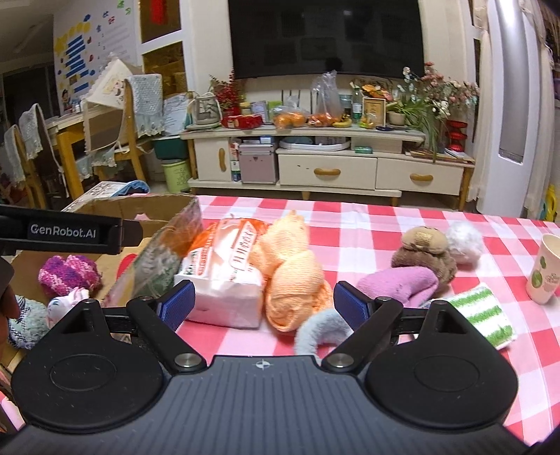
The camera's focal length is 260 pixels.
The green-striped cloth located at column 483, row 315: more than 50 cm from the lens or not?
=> no
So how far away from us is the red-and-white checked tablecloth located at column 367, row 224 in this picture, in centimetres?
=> 39.5 cm
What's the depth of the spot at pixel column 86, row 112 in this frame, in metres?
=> 1.176 m
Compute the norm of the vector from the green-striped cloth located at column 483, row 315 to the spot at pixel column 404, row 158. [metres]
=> 1.079 m
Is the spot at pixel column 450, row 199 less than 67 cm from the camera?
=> no
